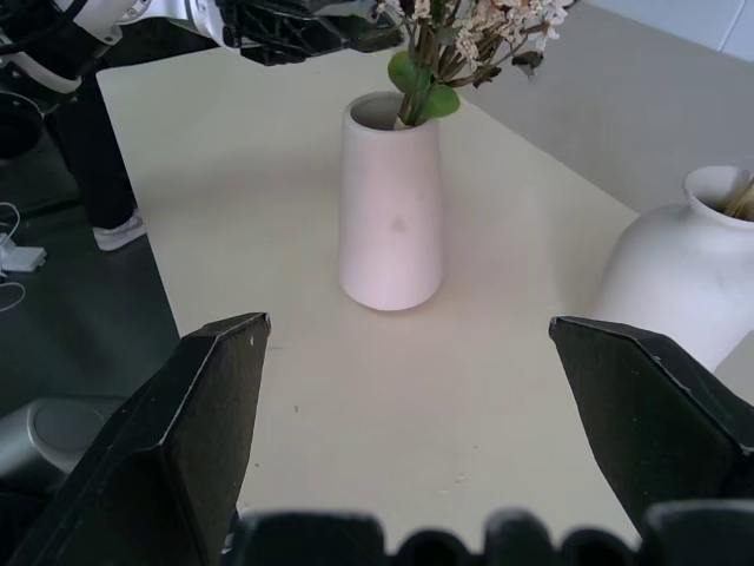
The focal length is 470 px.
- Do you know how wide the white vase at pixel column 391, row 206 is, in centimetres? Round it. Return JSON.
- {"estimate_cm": 7}
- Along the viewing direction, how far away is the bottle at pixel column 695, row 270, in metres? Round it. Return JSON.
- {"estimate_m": 0.22}
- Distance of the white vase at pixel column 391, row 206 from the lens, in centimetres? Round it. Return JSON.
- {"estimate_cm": 29}
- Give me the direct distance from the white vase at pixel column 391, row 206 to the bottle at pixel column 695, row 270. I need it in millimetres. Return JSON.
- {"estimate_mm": 163}
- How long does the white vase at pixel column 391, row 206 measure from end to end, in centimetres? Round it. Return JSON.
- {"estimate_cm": 15}
